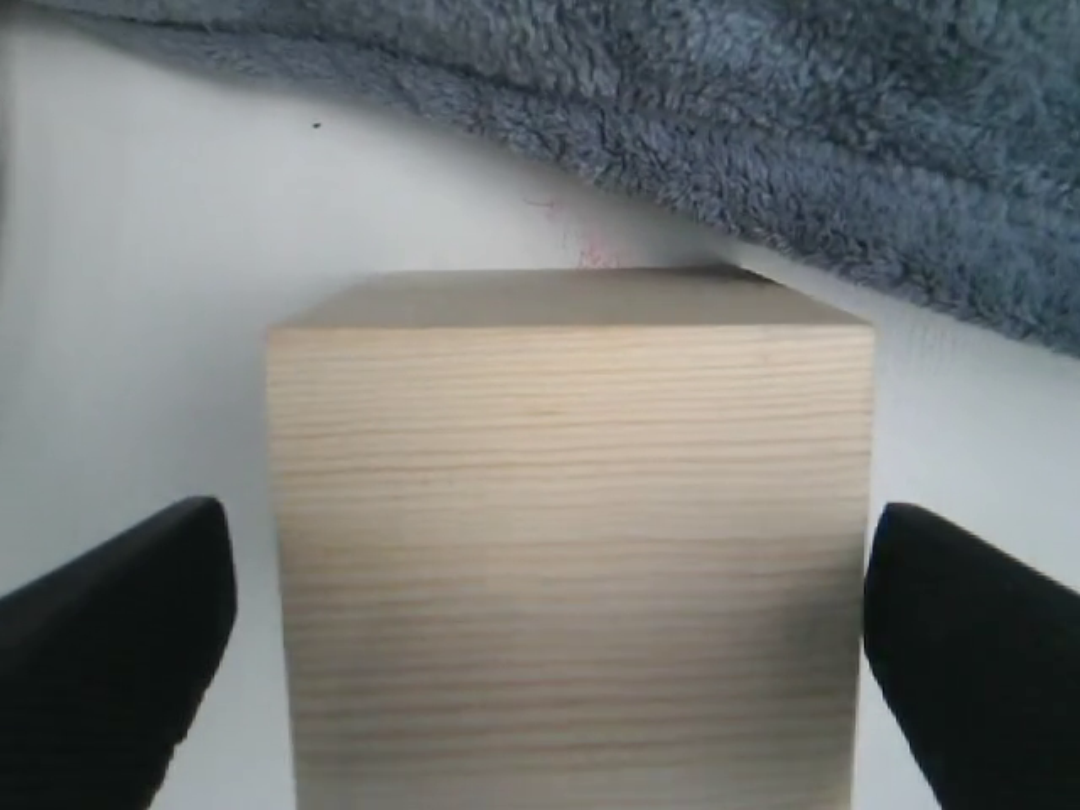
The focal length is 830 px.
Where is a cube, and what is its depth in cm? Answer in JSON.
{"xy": [571, 542], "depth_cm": 10.9}
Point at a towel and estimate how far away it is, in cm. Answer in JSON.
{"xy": [761, 120], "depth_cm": 13.4}
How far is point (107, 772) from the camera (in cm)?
9.0
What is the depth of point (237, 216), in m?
0.183
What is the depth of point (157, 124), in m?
0.180
